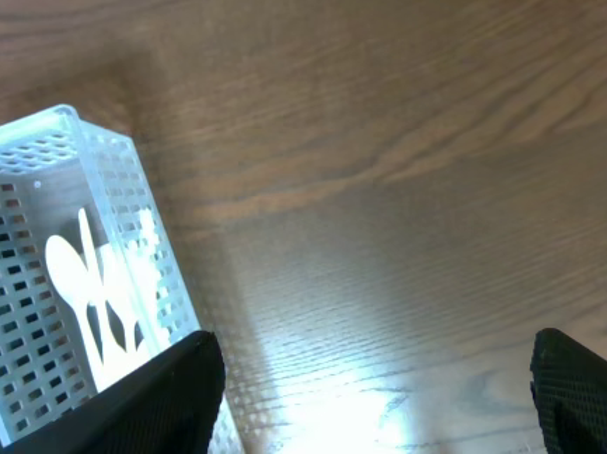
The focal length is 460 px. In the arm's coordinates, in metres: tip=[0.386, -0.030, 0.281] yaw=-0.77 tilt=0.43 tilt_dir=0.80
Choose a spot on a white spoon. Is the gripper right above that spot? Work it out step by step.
White spoon: pixel (69, 273)
Where the gripper would land: (370, 242)
Offset right in the image ≈ -0.248 m
Offset up in the image ≈ -0.026 m
Image right, in the arm's axes = (cos(yaw), sin(yaw)) = (cos(-0.77), sin(-0.77)) = (0.718, -0.696)
Image up, in the arm's axes = (-sin(yaw), cos(yaw)) = (0.696, 0.718)
Move = offset right × image right + offset up × image up = -0.248 × (0.718, -0.696) + (-0.026) × (0.696, 0.718) = (-0.196, 0.154) m
Target = tip + move = (0.386, -0.030) + (-0.196, 0.154) = (0.190, 0.124) m
Length of the move = √((-0.196)² + 0.154²) = 0.249 m
Lined up (within 0.02 m)? 0.249 ≥ 0.02, so no
